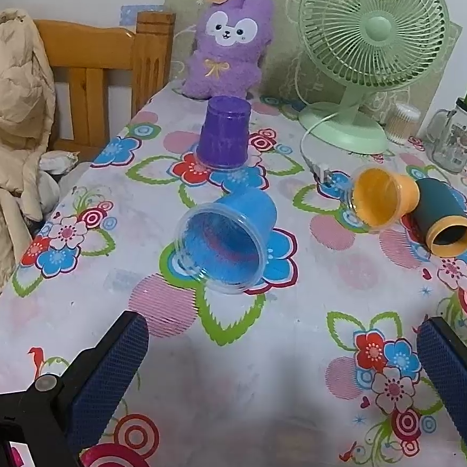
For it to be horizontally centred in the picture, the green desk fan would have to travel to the left.
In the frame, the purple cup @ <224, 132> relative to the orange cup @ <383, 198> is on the left.
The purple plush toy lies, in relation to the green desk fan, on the left side of it in the image.
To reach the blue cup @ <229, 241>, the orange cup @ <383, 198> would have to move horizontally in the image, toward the left.
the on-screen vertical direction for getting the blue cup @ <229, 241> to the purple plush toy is up
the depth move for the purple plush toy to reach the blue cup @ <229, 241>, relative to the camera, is closer
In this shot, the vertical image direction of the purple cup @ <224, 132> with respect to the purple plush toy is down.
